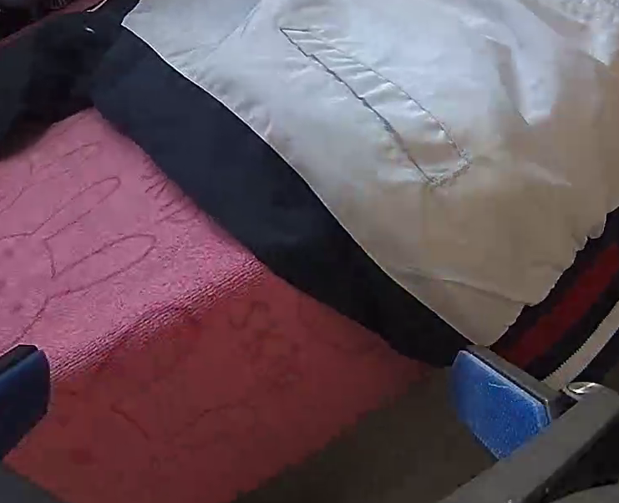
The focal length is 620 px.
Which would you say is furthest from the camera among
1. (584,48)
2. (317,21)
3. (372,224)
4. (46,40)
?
(46,40)

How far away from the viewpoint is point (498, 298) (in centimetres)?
21.5

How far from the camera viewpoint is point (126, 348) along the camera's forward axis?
0.20 metres

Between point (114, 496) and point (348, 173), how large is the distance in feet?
0.47

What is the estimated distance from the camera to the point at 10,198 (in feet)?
0.99

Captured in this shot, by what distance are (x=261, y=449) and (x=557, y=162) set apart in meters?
0.15

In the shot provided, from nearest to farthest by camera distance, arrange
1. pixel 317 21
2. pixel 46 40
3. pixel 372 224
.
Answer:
pixel 372 224 → pixel 317 21 → pixel 46 40

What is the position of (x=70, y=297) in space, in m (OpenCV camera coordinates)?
(-0.090, 0.018, 0.223)

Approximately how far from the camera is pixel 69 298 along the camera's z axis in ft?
0.73

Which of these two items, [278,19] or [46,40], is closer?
[278,19]

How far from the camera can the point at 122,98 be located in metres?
0.30

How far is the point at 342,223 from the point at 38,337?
11.6 centimetres

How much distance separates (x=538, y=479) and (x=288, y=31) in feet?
0.84

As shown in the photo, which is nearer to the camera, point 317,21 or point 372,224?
point 372,224

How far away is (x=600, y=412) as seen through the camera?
8.7 centimetres

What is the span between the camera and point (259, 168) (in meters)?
0.22

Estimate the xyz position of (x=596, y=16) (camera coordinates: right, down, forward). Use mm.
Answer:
(127, -99, 238)

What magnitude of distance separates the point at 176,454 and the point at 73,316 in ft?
0.21

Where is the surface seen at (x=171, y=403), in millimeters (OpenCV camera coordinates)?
(-47, 53, 208)

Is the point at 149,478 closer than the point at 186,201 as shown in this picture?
Yes

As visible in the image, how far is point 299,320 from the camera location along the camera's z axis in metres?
0.21

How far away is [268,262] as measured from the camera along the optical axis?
20.7 cm

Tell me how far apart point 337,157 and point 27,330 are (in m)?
0.13
